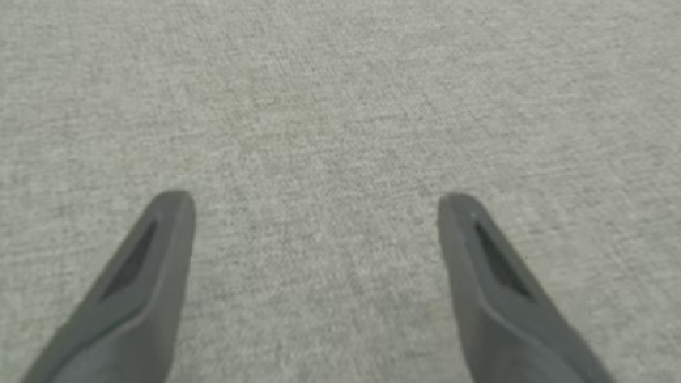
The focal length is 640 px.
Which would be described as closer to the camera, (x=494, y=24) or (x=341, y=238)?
(x=341, y=238)

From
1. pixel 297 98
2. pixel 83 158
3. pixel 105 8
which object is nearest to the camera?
pixel 83 158

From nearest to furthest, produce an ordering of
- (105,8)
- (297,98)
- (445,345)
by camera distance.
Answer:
(445,345)
(297,98)
(105,8)

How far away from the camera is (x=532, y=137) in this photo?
0.505 feet

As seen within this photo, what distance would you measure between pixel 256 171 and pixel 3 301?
2.13 inches

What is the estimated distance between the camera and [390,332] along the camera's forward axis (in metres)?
0.113

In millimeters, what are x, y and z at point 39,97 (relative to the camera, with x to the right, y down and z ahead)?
(-71, -22, 151)

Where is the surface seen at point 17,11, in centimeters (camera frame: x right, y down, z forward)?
(-9.2, -5.2, 18.0)

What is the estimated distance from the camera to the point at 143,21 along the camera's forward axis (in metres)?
0.180

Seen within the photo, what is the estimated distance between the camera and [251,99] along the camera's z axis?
155mm

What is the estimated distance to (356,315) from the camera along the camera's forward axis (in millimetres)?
115

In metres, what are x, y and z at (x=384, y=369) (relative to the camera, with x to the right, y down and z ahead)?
(0.007, 0.030, 0.108)

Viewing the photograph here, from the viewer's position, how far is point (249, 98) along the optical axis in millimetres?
155

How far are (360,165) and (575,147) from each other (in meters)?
0.053

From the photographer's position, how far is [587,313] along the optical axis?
0.120 m

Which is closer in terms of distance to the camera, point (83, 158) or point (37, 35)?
point (83, 158)

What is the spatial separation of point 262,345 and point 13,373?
40 mm

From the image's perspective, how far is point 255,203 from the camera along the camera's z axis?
0.431 feet

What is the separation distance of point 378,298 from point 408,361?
0.043ft

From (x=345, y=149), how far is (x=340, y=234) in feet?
0.083

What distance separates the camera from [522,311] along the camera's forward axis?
79 millimetres

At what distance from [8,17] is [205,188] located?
93 mm
